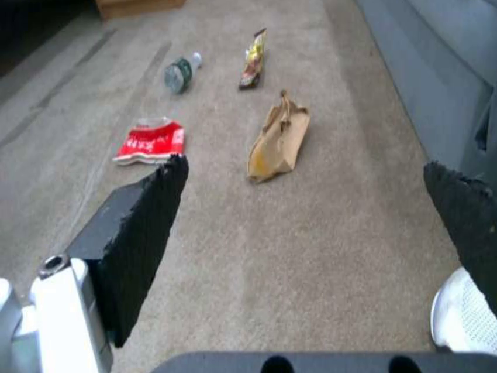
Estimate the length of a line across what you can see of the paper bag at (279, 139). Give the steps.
Real size: about 8.9 cm
Edge pixels: (261, 131), (298, 149)
Apparent size = sqrt((298 - 261)^2 + (149 - 131)^2) = 41 px
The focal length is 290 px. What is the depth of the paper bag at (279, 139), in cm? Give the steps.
Depth = focal length * real size / apparent size = 290 * 8.9 / 41 = 63.0 cm
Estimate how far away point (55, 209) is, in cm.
62.0
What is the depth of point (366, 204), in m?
0.53
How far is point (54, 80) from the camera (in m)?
1.05
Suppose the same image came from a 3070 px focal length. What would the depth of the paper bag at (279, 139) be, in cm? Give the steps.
Depth = focal length * real size / apparent size = 3070 * 8.9 / 41 = 666.4 cm
